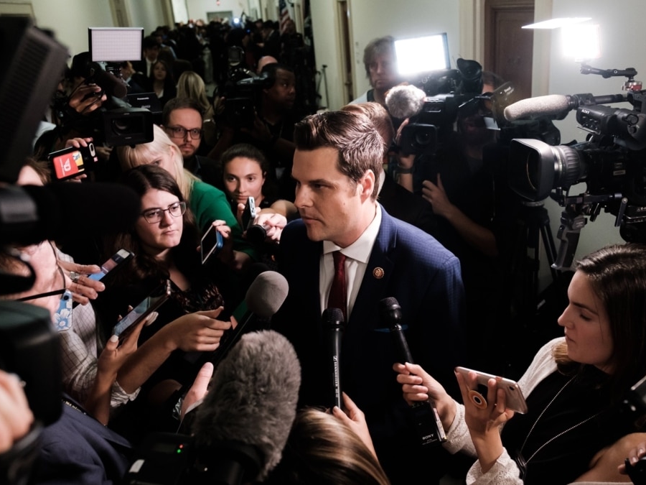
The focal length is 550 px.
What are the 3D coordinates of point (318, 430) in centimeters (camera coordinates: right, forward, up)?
(-1, 90, -31)

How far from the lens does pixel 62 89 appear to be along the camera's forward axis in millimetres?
3900

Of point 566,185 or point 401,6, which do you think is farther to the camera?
point 401,6

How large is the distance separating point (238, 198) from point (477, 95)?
1269mm

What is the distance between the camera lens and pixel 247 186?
8.94 ft

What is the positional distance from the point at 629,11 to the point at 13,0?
6.52 m

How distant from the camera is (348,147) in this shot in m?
1.58

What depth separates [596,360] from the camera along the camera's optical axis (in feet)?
4.06

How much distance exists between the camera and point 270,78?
3609 millimetres

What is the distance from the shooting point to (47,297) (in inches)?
49.2

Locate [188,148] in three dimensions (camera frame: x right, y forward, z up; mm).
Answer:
(-717, 2988, 504)

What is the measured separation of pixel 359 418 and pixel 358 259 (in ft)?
1.79

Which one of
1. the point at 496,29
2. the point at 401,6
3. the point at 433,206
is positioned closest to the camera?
the point at 433,206

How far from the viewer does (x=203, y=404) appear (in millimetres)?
790

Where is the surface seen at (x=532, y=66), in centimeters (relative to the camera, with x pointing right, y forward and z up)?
(140, 355, 117)

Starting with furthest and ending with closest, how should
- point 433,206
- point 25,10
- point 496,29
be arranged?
point 25,10 → point 496,29 → point 433,206

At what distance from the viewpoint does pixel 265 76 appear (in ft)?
11.9

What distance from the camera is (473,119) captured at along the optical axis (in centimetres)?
254

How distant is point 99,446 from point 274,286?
0.51m

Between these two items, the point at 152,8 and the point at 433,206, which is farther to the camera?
the point at 152,8

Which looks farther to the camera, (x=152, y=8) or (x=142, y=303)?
(x=152, y=8)

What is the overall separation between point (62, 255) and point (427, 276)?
1263 millimetres

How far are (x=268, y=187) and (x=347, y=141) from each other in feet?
4.89
